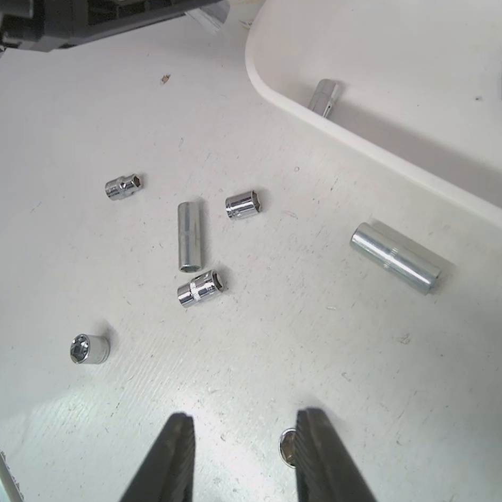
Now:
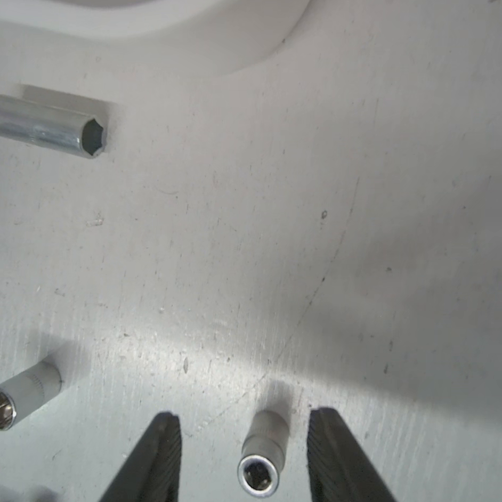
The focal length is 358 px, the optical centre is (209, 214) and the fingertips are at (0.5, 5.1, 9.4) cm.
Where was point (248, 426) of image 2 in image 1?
out of view
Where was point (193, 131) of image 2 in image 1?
out of view
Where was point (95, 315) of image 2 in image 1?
[374, 411]
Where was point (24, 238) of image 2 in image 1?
[330, 321]
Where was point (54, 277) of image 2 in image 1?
[346, 362]
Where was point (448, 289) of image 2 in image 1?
out of view
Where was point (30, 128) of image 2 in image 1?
[383, 255]
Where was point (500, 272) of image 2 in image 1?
out of view
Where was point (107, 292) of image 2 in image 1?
[393, 398]
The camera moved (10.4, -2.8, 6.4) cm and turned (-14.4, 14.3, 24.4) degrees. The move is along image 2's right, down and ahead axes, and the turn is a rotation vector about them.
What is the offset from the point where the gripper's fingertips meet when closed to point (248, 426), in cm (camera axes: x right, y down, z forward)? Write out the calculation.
Match in image 1: out of view, so can't triangulate
Depth ≈ 13.6 cm
Right of the camera ≈ 1.5 cm
Down from the camera ≈ 7.5 cm
Offset = (right, down, depth) - fingertips = (1.5, 7.5, 13.6) - (0.5, 5.1, 9.4) = (1.0, 2.4, 4.2) cm
Would closing now pinch that exact spot? no
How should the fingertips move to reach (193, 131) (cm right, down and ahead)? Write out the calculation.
Match in image 1: out of view, so can't triangulate
Depth ≈ 13.6 cm
Right of the camera ≈ -0.6 cm
Down from the camera ≈ -3.0 cm
Offset = (right, down, depth) - fingertips = (-0.6, -3.0, 13.6) - (0.5, 5.1, 9.4) = (-1.1, -8.1, 4.2) cm
Would closing now pinch that exact spot? no
